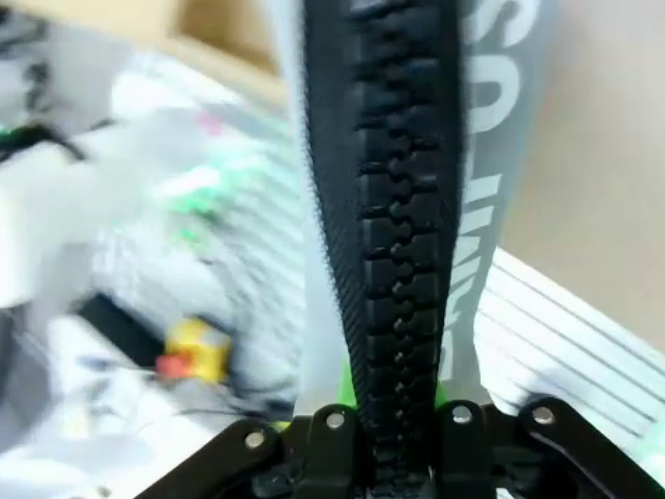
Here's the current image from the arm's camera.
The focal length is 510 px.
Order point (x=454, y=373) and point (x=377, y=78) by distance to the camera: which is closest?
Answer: point (x=377, y=78)
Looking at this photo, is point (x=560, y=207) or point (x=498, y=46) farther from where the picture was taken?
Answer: point (x=560, y=207)
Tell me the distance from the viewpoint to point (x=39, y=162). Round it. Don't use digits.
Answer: forty-six centimetres
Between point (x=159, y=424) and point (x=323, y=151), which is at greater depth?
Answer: point (x=159, y=424)
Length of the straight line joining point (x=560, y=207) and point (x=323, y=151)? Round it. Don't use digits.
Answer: thirty-two centimetres
